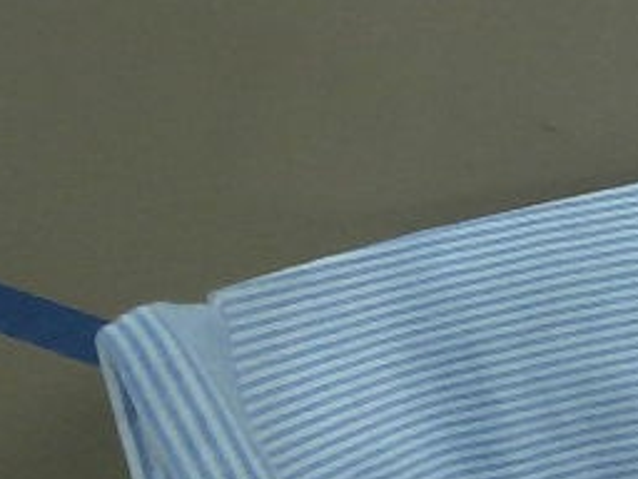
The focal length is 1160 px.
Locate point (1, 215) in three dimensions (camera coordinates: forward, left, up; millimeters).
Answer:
(247, 67, 5)

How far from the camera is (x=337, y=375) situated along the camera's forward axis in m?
0.23

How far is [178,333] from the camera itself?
0.693 feet

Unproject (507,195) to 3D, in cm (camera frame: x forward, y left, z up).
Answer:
(25.5, -4.2, 1.0)

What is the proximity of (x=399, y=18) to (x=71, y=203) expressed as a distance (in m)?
0.09

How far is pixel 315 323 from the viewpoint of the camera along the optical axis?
237 millimetres

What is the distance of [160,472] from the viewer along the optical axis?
200 millimetres

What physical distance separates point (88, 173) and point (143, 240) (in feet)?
0.06

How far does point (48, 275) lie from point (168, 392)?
55 millimetres

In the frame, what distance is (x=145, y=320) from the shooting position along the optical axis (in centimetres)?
21.0

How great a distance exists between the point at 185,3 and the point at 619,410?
0.13 metres

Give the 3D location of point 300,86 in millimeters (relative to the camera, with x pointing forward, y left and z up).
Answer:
(258, 4, 34)

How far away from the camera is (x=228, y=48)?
0.26 meters

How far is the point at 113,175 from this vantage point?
250 mm

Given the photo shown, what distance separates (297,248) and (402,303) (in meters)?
0.03

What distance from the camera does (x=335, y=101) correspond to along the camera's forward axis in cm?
25.8

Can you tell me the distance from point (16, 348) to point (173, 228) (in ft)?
0.13

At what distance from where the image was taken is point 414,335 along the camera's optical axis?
9.36 inches
